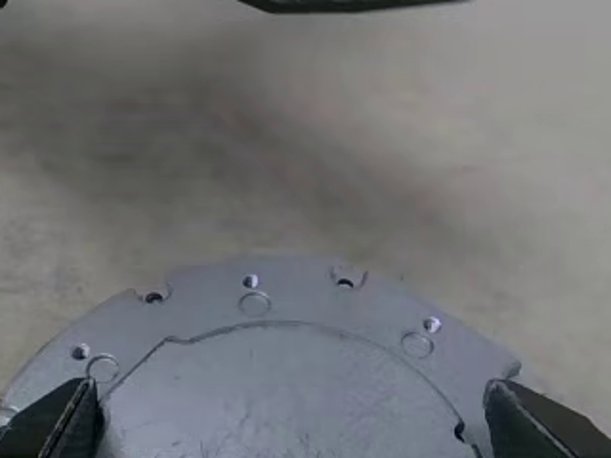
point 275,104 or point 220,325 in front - point 220,325
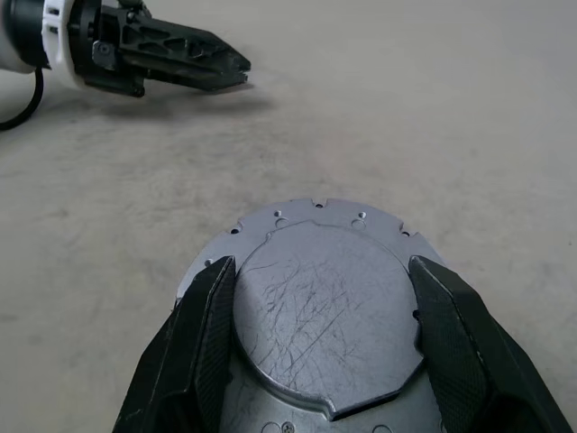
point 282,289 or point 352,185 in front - point 282,289
